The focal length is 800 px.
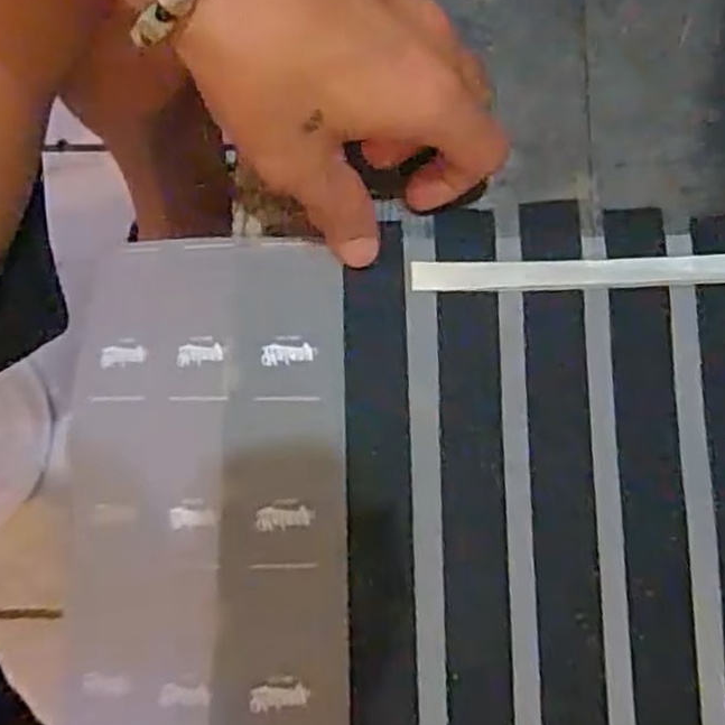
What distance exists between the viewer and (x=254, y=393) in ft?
1.071

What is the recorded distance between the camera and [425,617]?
33.9 centimetres

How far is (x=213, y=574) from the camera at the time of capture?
1.077 ft

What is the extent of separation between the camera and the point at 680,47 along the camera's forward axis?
1.080 feet

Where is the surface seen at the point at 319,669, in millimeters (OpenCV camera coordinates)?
(-14, 110, 323)

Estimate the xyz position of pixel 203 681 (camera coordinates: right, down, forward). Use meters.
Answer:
(-0.057, 0.114, 0.327)

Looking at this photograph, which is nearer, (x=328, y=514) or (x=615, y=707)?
(x=328, y=514)

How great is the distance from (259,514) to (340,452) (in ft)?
0.126

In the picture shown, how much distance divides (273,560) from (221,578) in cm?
2.1

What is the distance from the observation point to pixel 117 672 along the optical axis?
0.340 meters

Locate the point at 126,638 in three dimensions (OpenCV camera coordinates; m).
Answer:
(-0.089, 0.102, 0.338)

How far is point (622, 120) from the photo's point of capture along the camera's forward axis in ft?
1.087

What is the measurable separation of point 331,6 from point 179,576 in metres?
0.220

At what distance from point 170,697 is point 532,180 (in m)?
0.244

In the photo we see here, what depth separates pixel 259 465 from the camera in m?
0.326

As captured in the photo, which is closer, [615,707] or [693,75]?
[693,75]

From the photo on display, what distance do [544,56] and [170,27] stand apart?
0.184m

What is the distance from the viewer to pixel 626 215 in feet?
1.075

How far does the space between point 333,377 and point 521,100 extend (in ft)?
0.473

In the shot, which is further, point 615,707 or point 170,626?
point 615,707

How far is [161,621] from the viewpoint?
333 mm
